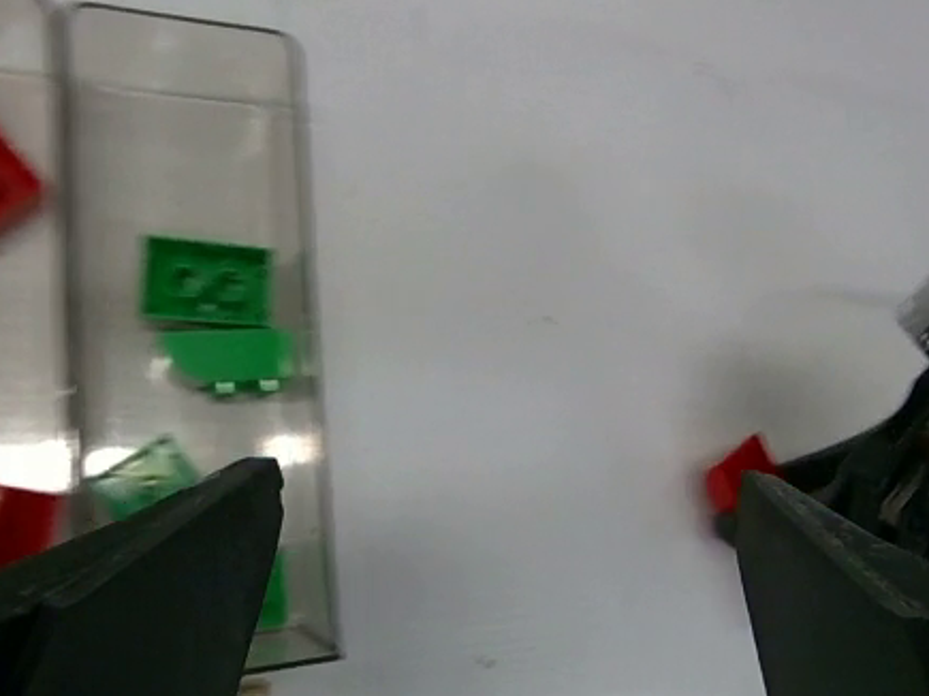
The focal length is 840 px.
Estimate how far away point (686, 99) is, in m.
0.462
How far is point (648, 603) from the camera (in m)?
0.411
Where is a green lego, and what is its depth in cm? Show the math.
Position in the image: (197, 282)
Opposite edges: (143, 277), (271, 287)
Span in pixels = √((271 - 143)² + (287 - 277)²) = 128 px
Real span ≈ 4.6 cm
Distance from the camera = focal length · real span / span in pixels = 840 · 4.6 / 128 = 30.2 cm
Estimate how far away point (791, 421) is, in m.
0.466
